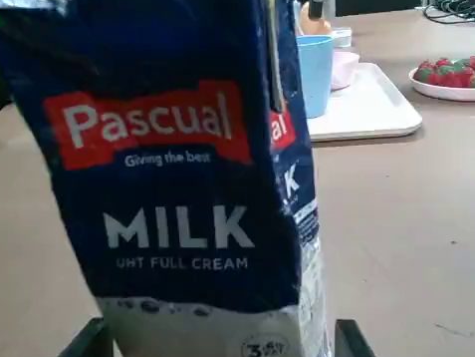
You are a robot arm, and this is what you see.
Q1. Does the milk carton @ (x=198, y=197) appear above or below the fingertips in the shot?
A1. Above

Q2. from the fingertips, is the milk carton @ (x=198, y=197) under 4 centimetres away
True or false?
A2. False

